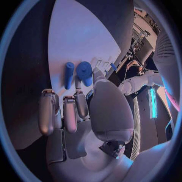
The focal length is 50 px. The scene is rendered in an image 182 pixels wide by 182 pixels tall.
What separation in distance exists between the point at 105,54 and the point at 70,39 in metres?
0.14

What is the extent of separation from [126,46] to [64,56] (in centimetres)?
47.3

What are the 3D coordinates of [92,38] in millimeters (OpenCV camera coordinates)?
(4, -81, 78)

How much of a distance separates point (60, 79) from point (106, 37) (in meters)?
0.14

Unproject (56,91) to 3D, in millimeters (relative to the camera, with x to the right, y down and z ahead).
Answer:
(-79, 1, 104)

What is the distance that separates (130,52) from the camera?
0.59 metres

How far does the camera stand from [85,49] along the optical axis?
0.09 meters

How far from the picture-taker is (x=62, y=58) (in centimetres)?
6.9

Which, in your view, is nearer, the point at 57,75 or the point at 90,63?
the point at 57,75

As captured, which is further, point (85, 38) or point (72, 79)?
point (72, 79)

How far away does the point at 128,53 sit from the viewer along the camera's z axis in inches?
24.19

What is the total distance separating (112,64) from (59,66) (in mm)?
262

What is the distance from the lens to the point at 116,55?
24.7 cm

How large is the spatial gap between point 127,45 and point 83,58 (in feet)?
1.42

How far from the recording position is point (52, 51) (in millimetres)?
49

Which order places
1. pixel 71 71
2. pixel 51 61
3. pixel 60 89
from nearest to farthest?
pixel 51 61 → pixel 71 71 → pixel 60 89

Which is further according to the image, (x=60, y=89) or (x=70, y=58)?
(x=60, y=89)

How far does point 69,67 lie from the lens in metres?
0.07

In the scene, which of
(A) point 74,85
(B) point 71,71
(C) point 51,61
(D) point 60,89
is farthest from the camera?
(A) point 74,85

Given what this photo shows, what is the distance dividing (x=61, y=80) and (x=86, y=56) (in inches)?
2.79

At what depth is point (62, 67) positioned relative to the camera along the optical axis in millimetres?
79

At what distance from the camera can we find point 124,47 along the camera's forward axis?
0.871 feet

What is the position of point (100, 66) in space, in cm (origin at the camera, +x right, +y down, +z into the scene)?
(3.6, -6.4, 15.7)
